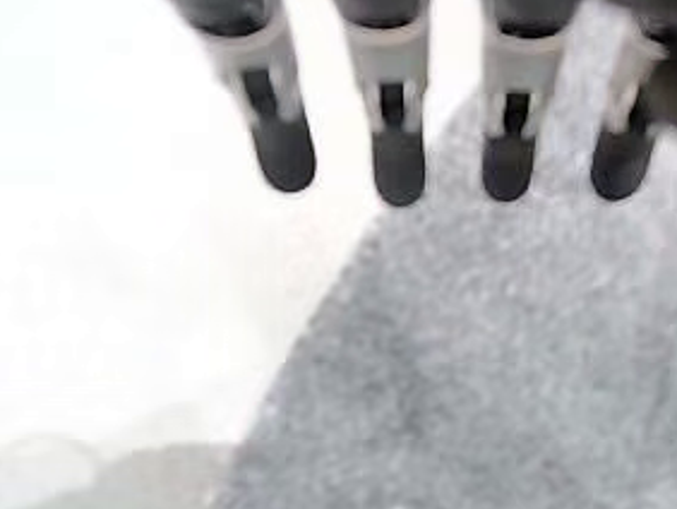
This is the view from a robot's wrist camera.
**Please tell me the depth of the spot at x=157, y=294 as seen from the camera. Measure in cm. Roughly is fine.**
Estimated at 64 cm.

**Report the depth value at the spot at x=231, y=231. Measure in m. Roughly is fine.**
The camera is 0.67 m from the spot at x=231, y=231.

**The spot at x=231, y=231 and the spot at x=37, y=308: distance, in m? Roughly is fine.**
Straight line: 0.16 m.

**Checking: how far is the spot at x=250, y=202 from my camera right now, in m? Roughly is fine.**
About 0.68 m.

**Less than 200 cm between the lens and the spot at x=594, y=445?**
Yes.

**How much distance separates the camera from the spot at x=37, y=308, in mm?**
Roughly 632 mm.

